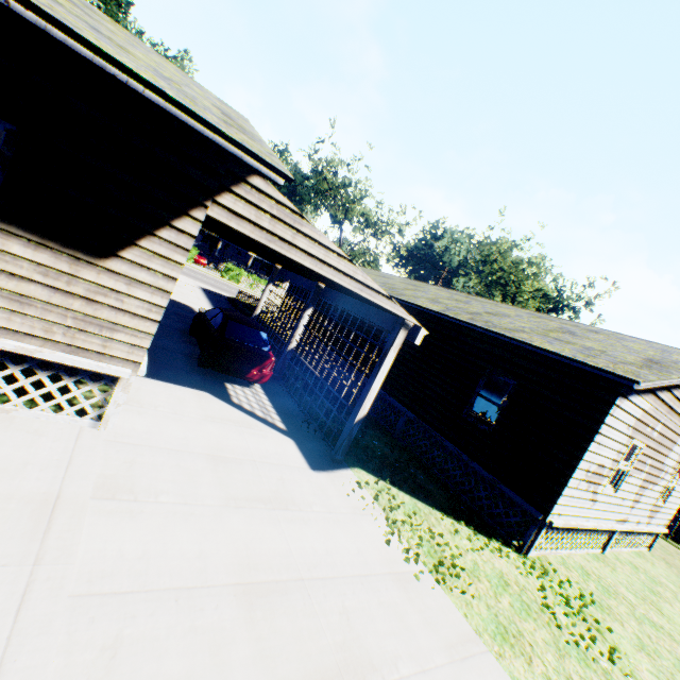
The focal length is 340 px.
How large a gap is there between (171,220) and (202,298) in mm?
17225

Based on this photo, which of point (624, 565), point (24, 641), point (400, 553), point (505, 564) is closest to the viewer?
point (24, 641)

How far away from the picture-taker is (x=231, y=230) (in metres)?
5.94

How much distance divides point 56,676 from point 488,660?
485 cm

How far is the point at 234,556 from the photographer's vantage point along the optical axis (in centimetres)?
422

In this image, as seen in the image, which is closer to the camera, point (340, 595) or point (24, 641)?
point (24, 641)

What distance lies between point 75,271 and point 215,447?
3.59 metres

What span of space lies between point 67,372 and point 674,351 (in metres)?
14.9

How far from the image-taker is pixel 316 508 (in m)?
5.93

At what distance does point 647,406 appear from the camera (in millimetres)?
8344

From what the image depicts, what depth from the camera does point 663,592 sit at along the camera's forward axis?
9.80 meters

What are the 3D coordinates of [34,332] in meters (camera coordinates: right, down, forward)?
(-4.05, -0.11, 4.51)

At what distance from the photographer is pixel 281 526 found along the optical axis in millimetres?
5102

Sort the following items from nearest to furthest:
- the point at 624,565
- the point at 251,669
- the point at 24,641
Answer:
the point at 24,641 < the point at 251,669 < the point at 624,565

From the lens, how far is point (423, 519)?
7.36m

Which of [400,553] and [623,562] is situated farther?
[623,562]

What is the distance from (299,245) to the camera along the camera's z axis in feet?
19.0

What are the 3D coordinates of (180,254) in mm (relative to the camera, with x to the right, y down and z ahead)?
(-2357, -1261, 5012)

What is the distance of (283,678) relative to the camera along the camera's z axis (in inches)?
125

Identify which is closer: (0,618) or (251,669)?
(0,618)

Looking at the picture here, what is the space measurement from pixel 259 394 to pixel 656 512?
46.7ft

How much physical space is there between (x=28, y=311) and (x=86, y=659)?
394cm

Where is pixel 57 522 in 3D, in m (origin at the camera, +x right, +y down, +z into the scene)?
(-2.99, 1.93, 3.60)
